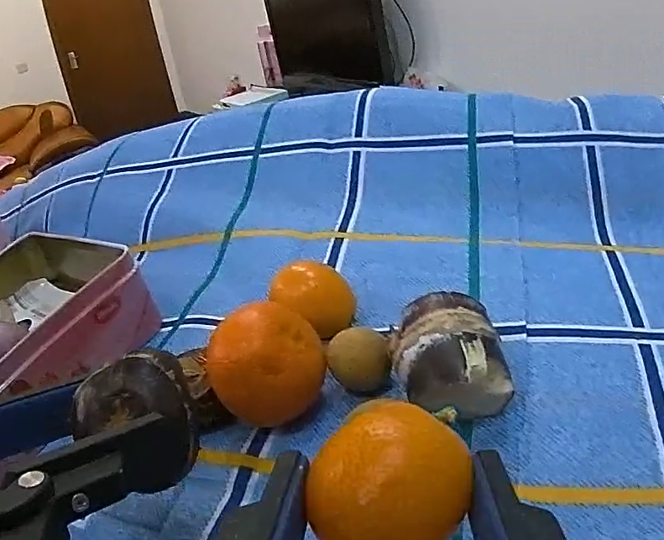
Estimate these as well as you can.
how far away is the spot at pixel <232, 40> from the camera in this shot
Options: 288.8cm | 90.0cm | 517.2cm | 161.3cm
288.8cm
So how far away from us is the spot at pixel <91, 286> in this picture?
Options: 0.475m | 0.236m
0.236m
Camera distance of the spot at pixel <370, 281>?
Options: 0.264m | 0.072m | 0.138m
0.264m
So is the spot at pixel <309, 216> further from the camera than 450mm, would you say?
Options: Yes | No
No
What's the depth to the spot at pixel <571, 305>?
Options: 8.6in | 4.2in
8.6in
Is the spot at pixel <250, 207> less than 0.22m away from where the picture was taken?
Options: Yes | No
No
